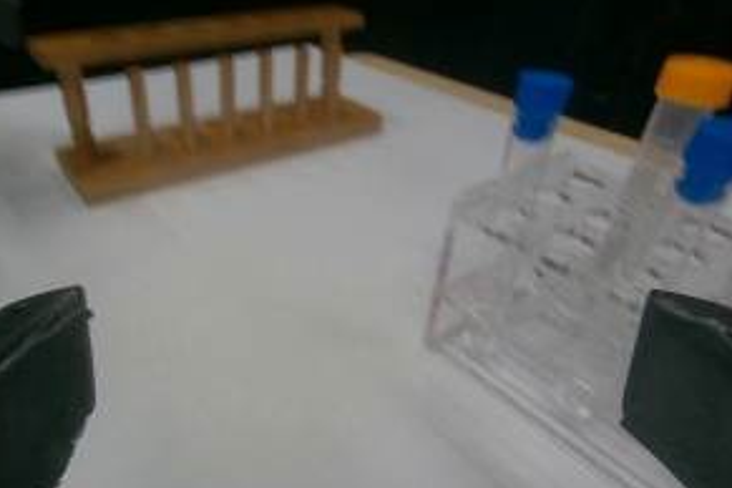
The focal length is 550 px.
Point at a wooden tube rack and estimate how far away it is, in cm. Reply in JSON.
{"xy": [114, 167], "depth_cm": 35.2}
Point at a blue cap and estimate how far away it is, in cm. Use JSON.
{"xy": [730, 144], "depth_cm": 13.6}
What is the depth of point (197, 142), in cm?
37.9
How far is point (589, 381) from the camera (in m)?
0.194
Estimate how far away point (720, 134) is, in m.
0.138
